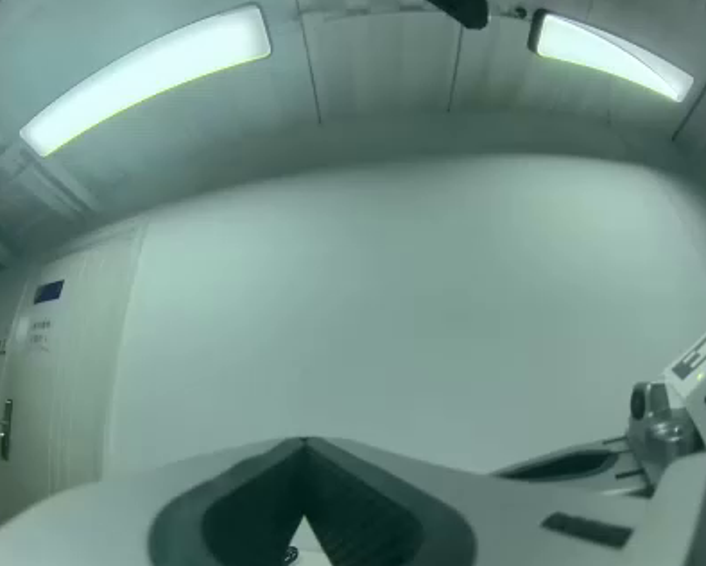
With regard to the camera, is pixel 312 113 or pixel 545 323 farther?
pixel 312 113

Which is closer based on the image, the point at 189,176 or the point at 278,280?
the point at 278,280

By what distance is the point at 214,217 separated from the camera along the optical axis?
102.0 centimetres

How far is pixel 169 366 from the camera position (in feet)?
2.434

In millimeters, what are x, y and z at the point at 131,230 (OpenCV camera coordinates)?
(-1022, -276, 1007)

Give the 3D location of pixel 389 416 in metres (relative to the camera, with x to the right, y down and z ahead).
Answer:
(0.110, 0.364, 0.698)

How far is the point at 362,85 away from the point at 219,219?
906 millimetres

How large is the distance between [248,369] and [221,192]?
801 millimetres

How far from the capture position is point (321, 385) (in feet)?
2.407

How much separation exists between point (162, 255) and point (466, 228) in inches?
47.05

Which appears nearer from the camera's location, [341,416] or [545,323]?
[341,416]

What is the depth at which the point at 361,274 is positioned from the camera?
893mm

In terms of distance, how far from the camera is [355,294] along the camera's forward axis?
0.863 meters

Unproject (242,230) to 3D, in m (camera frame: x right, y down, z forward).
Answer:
(-0.421, -0.213, 0.985)

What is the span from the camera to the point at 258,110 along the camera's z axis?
1140mm

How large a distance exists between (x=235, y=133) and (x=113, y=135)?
0.643 metres

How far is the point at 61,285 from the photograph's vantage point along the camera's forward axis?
2.874 feet

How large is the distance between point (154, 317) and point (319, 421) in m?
0.702

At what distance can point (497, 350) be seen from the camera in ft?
2.565

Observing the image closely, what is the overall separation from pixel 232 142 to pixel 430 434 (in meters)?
1.538

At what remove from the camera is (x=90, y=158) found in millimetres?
995
